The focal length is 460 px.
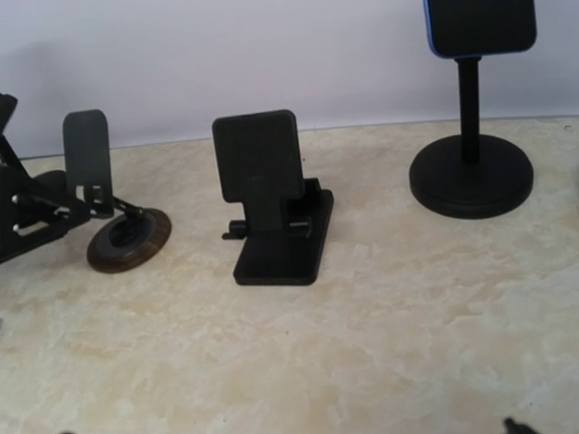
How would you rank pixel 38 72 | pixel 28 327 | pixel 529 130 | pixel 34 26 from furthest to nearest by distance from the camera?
1. pixel 38 72
2. pixel 34 26
3. pixel 529 130
4. pixel 28 327

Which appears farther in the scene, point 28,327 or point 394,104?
point 394,104

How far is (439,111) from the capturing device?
20.33 inches

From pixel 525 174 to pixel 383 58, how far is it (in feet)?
0.687

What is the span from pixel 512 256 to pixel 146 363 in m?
0.291

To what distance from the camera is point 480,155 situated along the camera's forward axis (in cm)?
39.7

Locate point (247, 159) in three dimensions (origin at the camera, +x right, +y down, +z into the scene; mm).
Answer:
(-29, -44, 351)

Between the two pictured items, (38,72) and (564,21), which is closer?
(564,21)

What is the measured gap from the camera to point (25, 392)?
0.339 m

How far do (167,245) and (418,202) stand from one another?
0.241 metres

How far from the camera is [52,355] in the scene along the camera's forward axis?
366mm

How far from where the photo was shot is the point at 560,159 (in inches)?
15.60

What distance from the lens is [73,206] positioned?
0.340 metres

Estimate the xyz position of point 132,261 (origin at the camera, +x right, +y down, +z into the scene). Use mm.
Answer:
(-147, 43, 431)

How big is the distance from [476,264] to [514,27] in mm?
171

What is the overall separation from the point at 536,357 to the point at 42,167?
2.325 feet

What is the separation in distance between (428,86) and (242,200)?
27.4 cm

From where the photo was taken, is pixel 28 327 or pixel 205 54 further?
pixel 205 54

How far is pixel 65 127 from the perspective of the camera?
0.411 m

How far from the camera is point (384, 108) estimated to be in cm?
53.4

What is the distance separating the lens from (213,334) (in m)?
0.345

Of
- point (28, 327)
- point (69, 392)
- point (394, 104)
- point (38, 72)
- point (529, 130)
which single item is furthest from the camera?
point (38, 72)

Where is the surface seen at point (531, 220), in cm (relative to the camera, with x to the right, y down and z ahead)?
(20.2, 0.2, 35.0)
